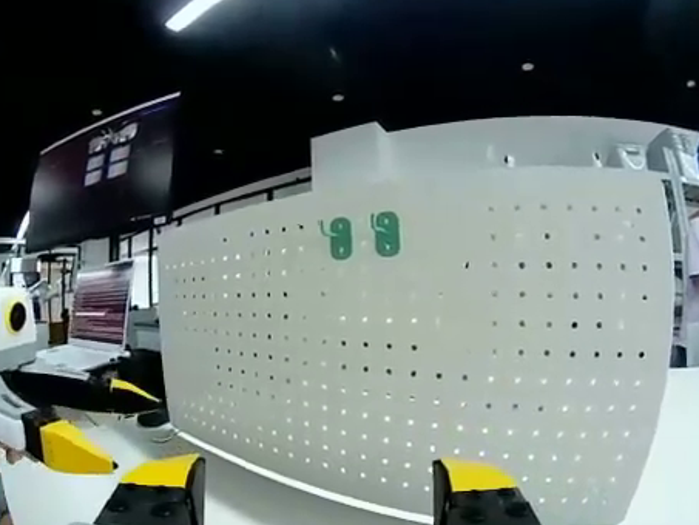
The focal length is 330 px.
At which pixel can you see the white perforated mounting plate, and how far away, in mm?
[451, 363], 287 mm

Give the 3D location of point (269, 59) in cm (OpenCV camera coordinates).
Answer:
(-57.2, -164.2, 218.6)

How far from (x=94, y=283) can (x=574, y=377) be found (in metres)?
1.070

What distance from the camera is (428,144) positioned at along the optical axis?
2844 mm

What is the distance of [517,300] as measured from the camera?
0.868 feet

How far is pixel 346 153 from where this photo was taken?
9.988 ft

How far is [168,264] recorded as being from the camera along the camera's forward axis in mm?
494

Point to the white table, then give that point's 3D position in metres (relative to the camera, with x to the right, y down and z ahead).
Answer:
(249, 507), at (-0.114, 0.291, 0.297)

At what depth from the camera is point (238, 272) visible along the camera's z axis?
41.3cm

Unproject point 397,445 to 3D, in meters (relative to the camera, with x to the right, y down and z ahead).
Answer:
(0.055, 0.189, 0.302)

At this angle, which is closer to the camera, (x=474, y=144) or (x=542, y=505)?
(x=542, y=505)

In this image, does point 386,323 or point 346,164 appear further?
point 346,164

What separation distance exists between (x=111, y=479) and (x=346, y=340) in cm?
39.2

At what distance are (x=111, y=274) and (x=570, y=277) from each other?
3.172 feet

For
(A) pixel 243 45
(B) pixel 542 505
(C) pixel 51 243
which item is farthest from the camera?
(A) pixel 243 45

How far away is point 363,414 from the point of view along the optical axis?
1.058 ft

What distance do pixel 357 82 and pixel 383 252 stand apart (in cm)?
263.7

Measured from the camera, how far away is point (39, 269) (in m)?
3.359

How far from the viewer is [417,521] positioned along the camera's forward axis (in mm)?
276
